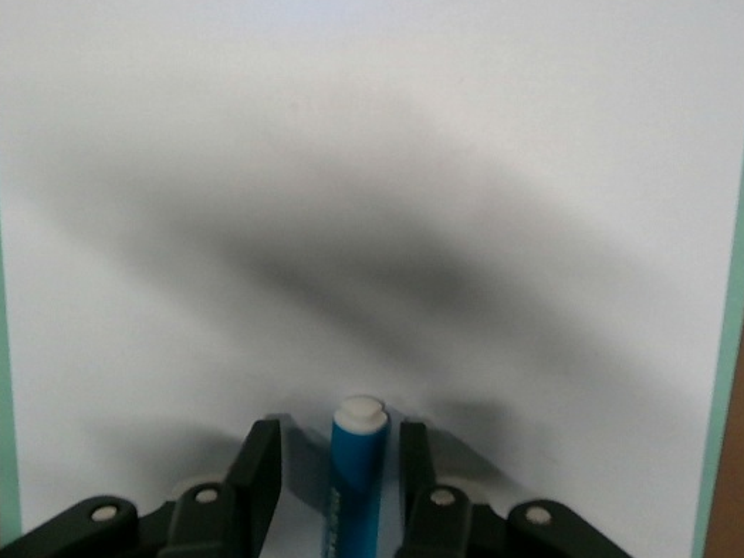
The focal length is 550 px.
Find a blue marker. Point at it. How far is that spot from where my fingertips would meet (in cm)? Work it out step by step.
Where the fingertips would meet: at (343, 456), depth ≈ 16.4 cm
Blue marker: at (362, 420), depth ≈ 15.2 cm
Forward = object depth - fingertip depth = 15.2 - 16.4 = -1.2 cm
Right of the fingertips ≈ 0.6 cm
Down from the fingertips ≈ -1.4 cm
Distance = √(forward² + right² + down²) = √((-1.2)² + 0.6² + (-1.4)²) = 1.9 cm
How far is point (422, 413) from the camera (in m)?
0.164
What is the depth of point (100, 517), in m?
0.107
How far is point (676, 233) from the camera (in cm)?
15.4
